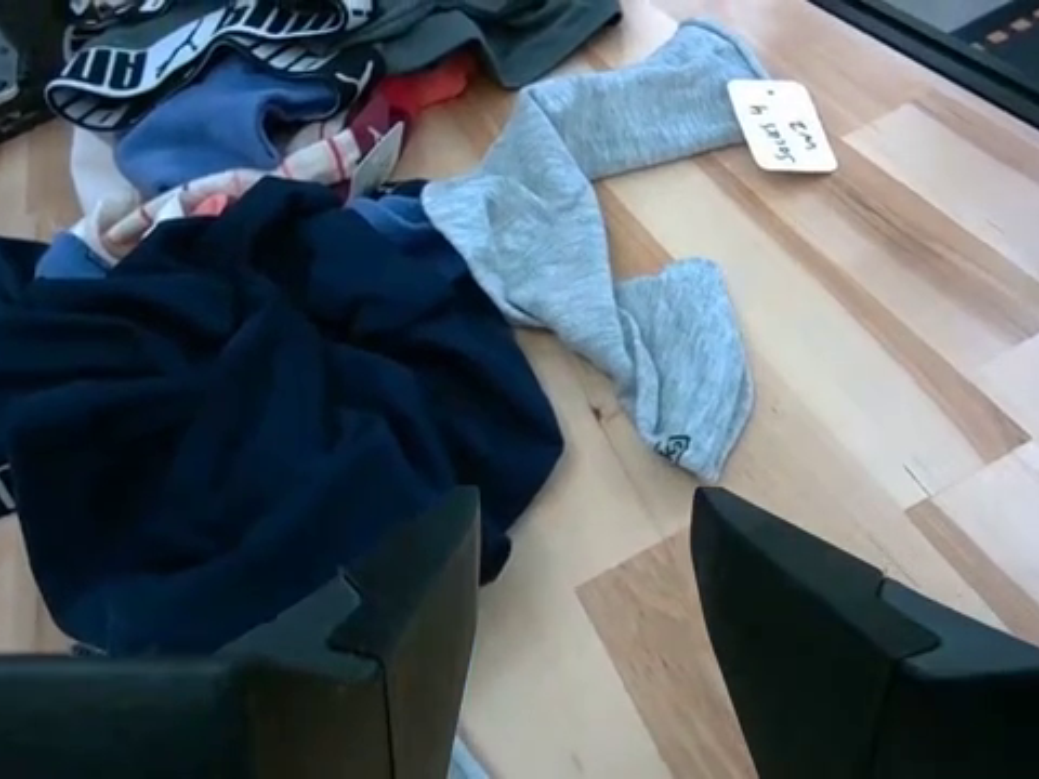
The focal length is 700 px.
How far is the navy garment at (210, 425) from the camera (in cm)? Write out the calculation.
True size ≈ 14.8 cm
Opposite edges: (12, 481), (514, 341)
Apparent size = √((514 − 12)² + (481 − 341)²) = 521 px
Depth = focal length × true size / apparent size = 700 × 14.8 / 521 = 19.9 cm
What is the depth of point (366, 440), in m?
0.193
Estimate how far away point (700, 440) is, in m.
0.207
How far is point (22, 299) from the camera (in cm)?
20.8
